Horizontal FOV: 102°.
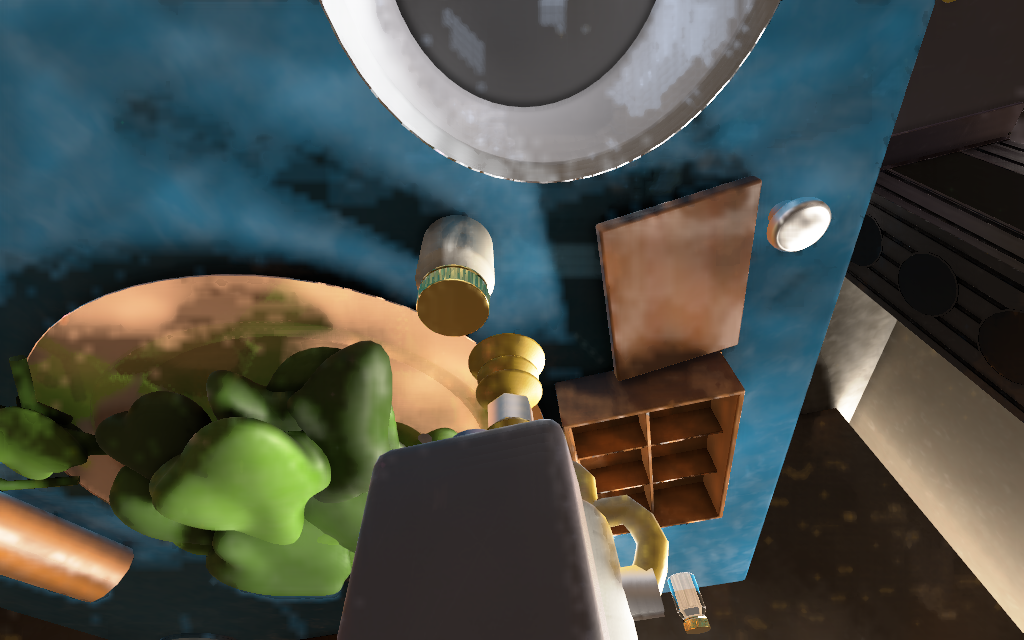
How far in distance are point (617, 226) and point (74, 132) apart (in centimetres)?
37.7

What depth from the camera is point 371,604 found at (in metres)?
0.05

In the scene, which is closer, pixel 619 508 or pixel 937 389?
pixel 619 508

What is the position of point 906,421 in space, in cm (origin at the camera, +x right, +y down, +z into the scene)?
(146.4, 37.7, 154.1)

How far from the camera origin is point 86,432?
1.448 feet

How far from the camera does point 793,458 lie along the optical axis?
168.0 centimetres

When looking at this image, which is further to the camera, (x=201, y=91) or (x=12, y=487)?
(x=12, y=487)

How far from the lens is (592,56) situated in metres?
0.26

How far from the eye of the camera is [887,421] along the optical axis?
163.6cm

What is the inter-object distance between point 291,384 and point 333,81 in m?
0.24

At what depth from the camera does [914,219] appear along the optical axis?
2.343ft

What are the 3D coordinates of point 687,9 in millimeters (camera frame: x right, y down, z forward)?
(88, -156, 209)

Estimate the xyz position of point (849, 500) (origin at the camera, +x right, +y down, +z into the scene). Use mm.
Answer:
(1238, 662, 1523)

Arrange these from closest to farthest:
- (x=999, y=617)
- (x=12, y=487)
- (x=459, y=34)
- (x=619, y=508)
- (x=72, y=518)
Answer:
(x=619, y=508) → (x=459, y=34) → (x=12, y=487) → (x=72, y=518) → (x=999, y=617)

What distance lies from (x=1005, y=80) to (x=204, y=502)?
136.5cm

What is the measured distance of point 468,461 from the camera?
62 millimetres

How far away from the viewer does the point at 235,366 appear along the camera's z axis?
1.352 ft

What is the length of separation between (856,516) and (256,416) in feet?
6.34

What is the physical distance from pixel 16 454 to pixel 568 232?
54.7cm

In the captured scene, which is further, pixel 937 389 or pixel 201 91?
pixel 937 389

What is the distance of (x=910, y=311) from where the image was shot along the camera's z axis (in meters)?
0.77

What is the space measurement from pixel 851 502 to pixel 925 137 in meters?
1.32

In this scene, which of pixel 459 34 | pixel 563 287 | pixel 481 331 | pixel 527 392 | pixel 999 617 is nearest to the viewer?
pixel 527 392
